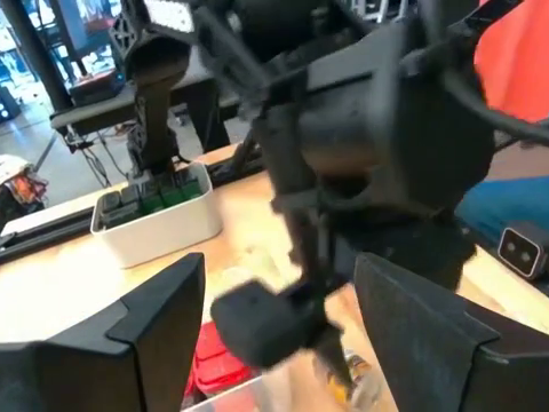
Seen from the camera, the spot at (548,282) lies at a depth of 39.9 centimetres.
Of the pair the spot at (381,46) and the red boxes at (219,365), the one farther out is the red boxes at (219,365).
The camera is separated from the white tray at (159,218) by 54.0 centimetres.
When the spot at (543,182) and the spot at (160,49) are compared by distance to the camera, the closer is the spot at (160,49).
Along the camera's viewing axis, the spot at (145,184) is 60.7 centimetres out.
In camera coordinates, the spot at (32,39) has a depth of 84.6 centimetres.
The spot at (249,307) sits 22.2 centimetres from the camera.
